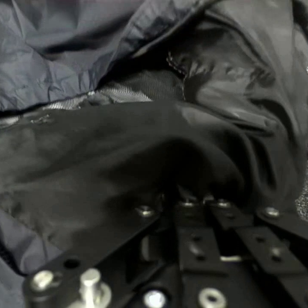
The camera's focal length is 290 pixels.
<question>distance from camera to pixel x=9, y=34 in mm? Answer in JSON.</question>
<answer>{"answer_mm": 318}</answer>
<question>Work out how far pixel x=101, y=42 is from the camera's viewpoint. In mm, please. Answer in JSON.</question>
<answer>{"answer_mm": 309}</answer>
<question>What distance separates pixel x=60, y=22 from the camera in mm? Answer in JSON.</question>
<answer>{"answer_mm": 312}</answer>
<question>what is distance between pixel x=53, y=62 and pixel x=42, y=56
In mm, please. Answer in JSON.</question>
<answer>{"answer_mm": 15}</answer>
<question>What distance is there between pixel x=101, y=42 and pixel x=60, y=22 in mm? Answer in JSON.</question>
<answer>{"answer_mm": 52}</answer>
